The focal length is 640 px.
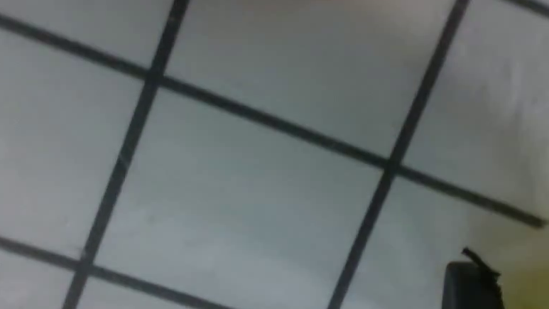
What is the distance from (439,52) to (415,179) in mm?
26

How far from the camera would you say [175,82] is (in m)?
0.124

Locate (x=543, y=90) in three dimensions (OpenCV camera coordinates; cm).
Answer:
(5.5, -1.3, 12.7)

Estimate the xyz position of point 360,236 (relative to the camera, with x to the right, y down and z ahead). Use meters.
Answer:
(0.018, 0.017, 0.130)

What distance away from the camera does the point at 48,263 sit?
129 millimetres

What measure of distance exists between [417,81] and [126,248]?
6.6 cm

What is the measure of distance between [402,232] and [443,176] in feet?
0.047

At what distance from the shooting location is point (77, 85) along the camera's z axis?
0.404 feet

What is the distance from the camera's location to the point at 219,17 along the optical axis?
122 mm

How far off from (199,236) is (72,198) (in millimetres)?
25

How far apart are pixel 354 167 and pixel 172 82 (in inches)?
1.54

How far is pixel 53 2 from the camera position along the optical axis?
0.395 feet

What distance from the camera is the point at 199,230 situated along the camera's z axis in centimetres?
12.9

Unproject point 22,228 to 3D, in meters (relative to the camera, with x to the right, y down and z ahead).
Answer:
(-0.048, 0.014, 0.127)

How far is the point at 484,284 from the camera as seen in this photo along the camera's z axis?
0.103 metres

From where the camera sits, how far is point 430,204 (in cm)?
13.0

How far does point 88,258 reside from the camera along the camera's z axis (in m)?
0.129
